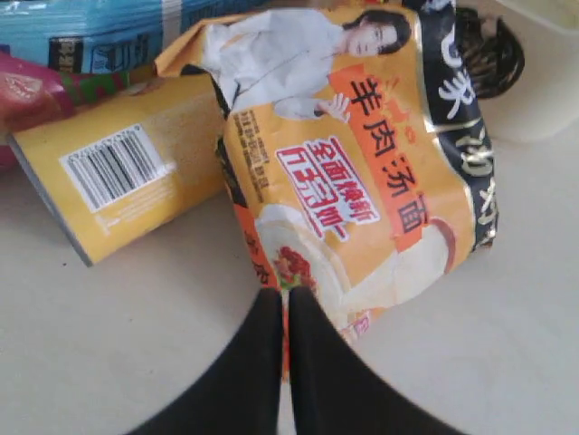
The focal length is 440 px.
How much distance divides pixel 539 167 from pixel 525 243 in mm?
66

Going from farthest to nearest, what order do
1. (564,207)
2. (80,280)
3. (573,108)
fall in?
(564,207) → (573,108) → (80,280)

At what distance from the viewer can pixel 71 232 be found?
179 mm

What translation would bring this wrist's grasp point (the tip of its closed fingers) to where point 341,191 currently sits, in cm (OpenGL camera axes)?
(2.3, 3.5, -6.4)

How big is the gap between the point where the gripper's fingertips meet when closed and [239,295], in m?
0.118

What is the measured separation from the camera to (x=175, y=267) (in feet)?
0.777

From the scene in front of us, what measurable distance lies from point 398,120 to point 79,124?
136 mm

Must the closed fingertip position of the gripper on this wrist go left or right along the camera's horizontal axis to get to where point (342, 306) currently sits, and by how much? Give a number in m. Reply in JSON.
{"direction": "right", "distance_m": 0.024}

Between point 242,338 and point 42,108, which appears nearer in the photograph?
point 242,338

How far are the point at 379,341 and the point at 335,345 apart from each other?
15.9 cm

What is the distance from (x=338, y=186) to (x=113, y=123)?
9.8cm

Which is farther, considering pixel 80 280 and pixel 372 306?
pixel 80 280

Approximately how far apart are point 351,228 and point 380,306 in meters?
0.044

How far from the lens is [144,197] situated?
19.2cm

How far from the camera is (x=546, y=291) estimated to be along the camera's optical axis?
10.31 inches

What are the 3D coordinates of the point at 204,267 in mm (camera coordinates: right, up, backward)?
(-45, -36, -239)

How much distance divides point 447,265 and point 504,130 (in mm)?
129

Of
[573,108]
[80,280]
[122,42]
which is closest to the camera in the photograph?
[122,42]

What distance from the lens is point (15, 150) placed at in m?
0.179

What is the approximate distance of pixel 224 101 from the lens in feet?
0.535

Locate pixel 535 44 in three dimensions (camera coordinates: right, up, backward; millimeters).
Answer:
(134, 84, -244)

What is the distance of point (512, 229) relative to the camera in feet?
0.921

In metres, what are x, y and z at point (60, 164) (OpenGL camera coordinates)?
(-0.090, 0.014, -0.178)

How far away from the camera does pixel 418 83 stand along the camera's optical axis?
0.631 feet

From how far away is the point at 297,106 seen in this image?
0.602 feet

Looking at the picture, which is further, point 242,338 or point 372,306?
point 372,306

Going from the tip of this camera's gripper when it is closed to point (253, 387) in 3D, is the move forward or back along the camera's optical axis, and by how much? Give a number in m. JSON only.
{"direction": "back", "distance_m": 0.049}
